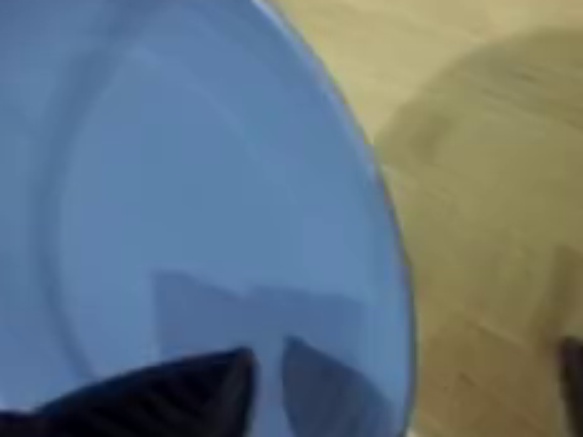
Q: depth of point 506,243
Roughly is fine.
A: 38 cm
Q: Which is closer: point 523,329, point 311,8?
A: point 523,329
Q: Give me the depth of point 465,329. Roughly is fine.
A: 39 cm
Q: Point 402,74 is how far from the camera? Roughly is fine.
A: 41 cm
